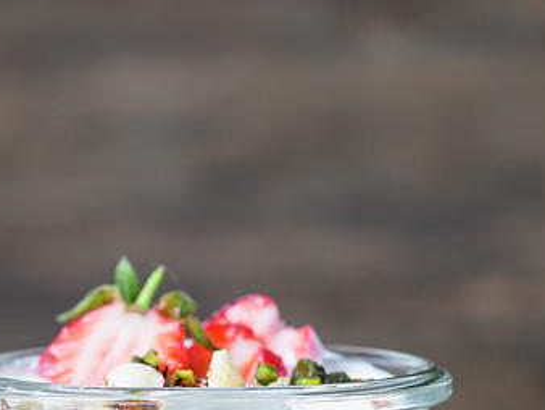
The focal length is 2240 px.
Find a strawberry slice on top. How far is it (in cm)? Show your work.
Location: (120, 331)
Edge pixels: (39, 363), (192, 302)
Size in the image = sqrt((192 - 39)^2 + (363 - 302)^2) = 165 px
True size ≈ 3.1 cm
Depth = focal length * true size / size in the image = 2240 * 3.1 / 165 = 42.1 cm
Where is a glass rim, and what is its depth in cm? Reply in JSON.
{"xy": [187, 404], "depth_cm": 38.7}
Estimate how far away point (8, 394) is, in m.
0.402
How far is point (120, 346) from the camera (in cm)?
41.5
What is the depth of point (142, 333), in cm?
41.5
